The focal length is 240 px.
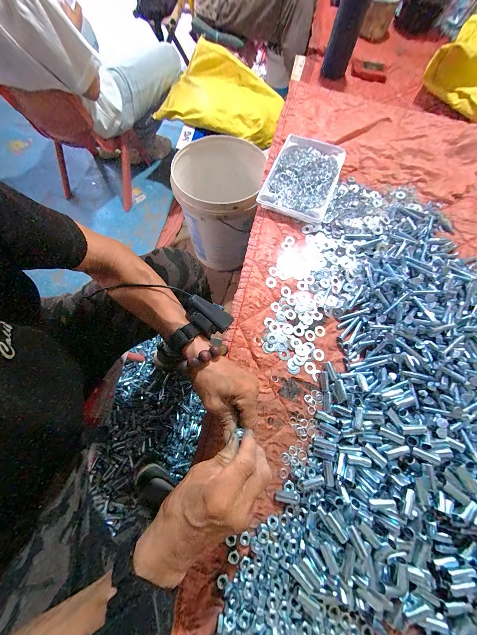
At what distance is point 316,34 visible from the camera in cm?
73.0

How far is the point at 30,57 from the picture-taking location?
54.1 cm

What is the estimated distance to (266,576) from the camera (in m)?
0.326

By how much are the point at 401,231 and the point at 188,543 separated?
61.1cm

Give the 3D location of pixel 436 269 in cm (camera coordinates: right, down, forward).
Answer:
(36.1, -8.8, 43.3)

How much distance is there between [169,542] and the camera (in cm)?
23.3

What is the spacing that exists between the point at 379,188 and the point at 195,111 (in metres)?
0.702

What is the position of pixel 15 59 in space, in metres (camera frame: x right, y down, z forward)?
(-0.510, -0.589, 0.543)

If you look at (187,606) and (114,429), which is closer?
(187,606)

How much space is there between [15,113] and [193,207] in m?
1.102

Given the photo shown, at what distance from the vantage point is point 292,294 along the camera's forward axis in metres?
0.480

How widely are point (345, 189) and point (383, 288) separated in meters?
0.276

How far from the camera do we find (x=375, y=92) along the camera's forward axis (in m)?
0.647

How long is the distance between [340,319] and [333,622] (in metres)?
0.430

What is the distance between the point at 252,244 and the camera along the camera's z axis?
515mm

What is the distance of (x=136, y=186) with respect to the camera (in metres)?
1.130

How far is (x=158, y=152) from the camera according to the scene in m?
1.160

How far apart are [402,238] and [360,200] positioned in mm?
134

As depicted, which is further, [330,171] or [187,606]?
[330,171]

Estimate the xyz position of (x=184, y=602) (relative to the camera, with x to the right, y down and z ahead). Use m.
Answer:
(-0.075, 0.393, 0.327)

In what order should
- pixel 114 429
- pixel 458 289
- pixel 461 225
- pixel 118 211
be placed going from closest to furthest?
pixel 458 289 < pixel 461 225 < pixel 114 429 < pixel 118 211

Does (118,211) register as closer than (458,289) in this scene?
No

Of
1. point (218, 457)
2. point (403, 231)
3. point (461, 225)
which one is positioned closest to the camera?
point (218, 457)
